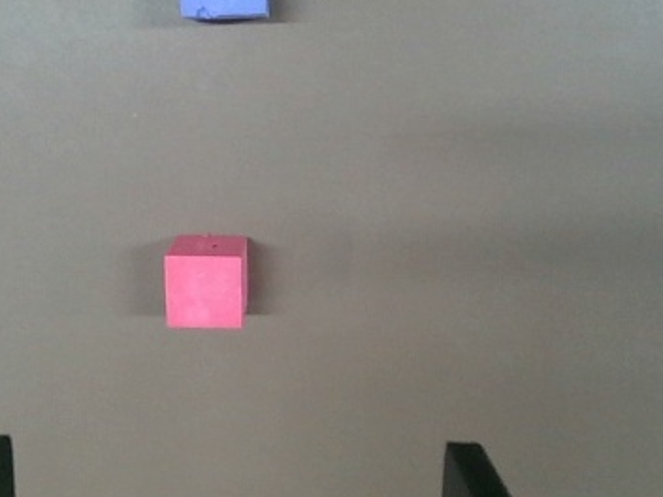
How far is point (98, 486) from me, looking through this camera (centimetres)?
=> 66.9 cm.
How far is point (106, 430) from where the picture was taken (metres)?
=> 0.653 m.
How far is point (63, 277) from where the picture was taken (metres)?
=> 0.614 m.
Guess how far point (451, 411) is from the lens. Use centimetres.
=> 66.2 cm.
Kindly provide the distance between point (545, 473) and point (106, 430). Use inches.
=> 15.6 in.
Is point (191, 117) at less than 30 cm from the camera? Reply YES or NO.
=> NO.
